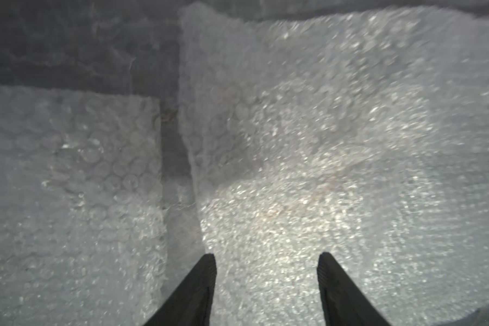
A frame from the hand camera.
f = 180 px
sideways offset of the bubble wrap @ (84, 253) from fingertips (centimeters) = 13.4 to the left
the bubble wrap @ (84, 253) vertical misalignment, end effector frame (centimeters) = 3.1 down
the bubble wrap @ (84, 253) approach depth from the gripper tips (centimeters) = 3.1
